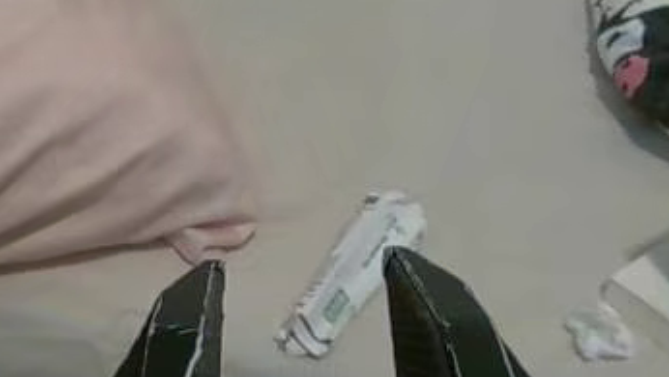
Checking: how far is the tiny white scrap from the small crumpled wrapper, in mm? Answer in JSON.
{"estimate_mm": 146}
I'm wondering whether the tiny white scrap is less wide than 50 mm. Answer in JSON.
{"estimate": true}
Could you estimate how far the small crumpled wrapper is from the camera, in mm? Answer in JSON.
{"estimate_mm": 478}
